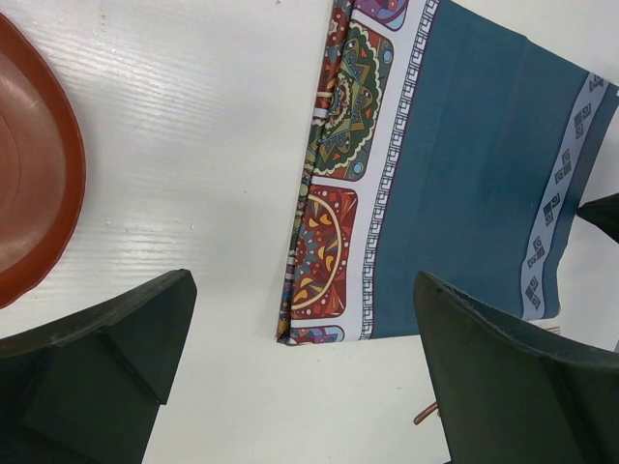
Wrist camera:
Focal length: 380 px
Input: How much do the fingers need to go left or right to get in line with the red-orange plate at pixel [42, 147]?
Output: Maybe 0.139 m to the left.
Input: How far away along the pointing direction is the red-orange plate from the gripper fingertips?
Output: The red-orange plate is 0.077 m ahead.
